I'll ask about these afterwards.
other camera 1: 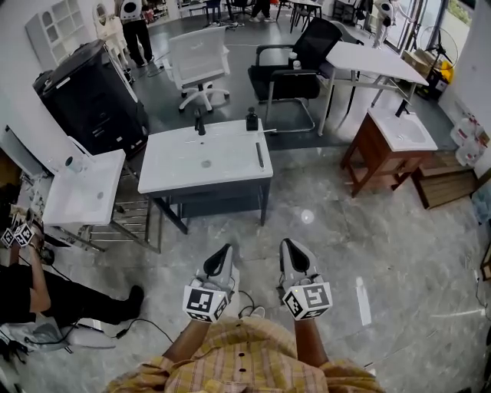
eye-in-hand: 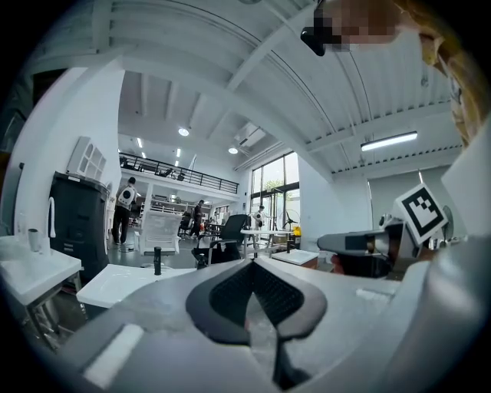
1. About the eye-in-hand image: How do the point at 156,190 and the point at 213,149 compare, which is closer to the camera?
point at 156,190
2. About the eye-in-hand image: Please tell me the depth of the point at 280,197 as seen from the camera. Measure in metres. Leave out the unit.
4.83
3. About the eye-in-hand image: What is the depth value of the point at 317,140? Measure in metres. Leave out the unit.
1.91
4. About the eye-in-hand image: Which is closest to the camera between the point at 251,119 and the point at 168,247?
point at 168,247
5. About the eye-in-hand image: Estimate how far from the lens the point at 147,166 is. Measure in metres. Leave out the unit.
4.51
